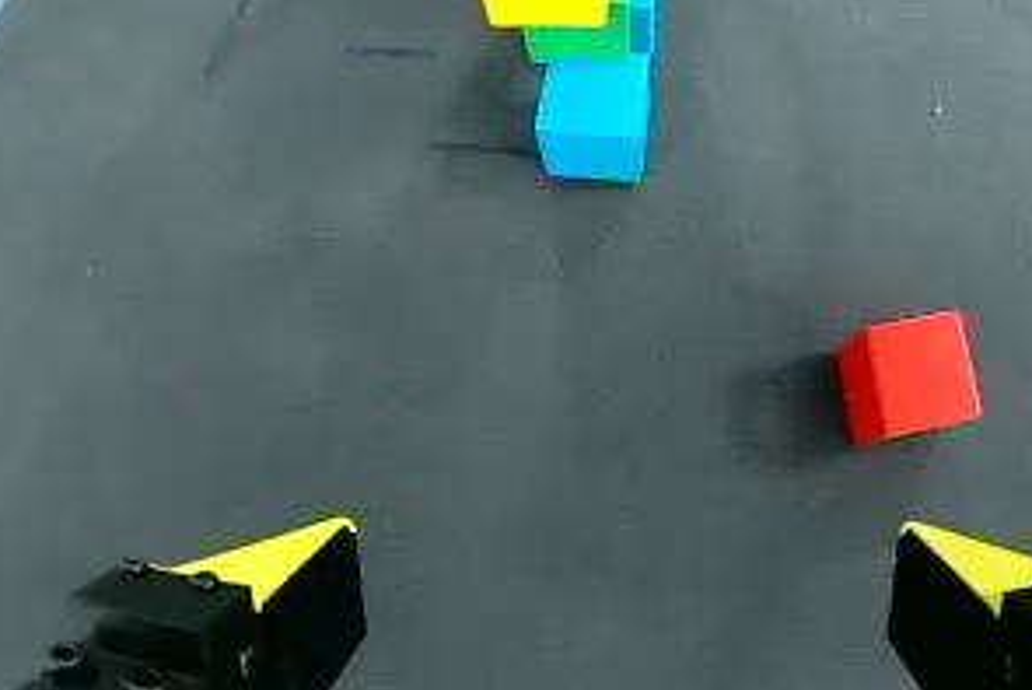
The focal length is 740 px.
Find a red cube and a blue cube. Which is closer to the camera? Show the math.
Red cube: pixel (907, 373), depth ≈ 18.6 cm
Blue cube: pixel (596, 110), depth ≈ 20.8 cm
Comparison: 18.6 < 20.8
Answer: red cube
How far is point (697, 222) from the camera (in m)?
0.23
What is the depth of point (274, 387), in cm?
21.5
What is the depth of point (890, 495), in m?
0.20
